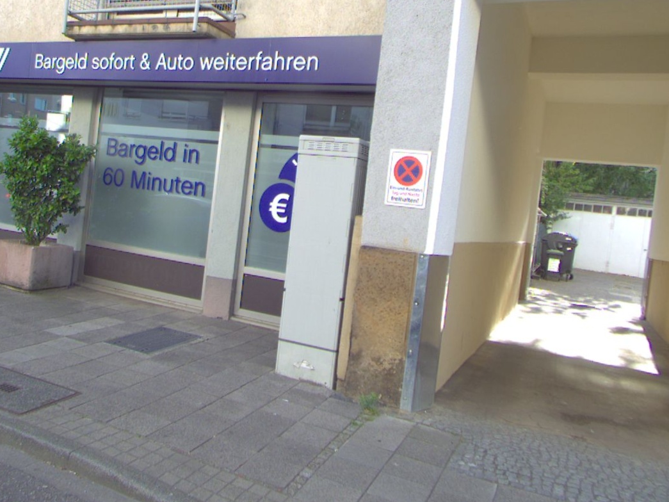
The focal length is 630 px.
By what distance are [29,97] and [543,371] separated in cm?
829

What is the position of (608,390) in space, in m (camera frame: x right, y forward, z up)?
(2.58, 6.58, -1.27)

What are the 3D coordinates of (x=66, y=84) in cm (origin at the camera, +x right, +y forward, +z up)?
(-330, 735, 198)

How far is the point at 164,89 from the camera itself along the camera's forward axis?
22.9ft

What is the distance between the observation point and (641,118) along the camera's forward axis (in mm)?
13657

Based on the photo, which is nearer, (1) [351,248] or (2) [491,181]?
(1) [351,248]

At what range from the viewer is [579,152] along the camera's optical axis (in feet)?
46.1

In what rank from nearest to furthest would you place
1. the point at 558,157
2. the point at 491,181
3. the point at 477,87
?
the point at 477,87 < the point at 491,181 < the point at 558,157

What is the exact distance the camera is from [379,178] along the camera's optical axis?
479 cm

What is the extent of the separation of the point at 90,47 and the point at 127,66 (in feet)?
1.93

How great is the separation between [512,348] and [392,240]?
4.01m

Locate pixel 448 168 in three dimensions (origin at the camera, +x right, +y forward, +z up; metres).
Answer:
(0.80, 4.70, 0.58)

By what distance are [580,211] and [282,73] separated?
25.0m

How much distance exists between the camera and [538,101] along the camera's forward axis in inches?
469

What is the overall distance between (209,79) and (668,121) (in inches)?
413

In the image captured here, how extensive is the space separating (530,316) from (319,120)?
212 inches

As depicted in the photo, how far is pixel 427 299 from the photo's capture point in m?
4.70

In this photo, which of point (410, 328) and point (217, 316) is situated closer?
point (410, 328)

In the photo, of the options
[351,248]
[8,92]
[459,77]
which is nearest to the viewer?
[459,77]

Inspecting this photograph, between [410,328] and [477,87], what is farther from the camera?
[477,87]

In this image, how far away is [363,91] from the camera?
6173mm

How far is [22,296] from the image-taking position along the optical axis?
669cm

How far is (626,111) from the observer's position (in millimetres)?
13723
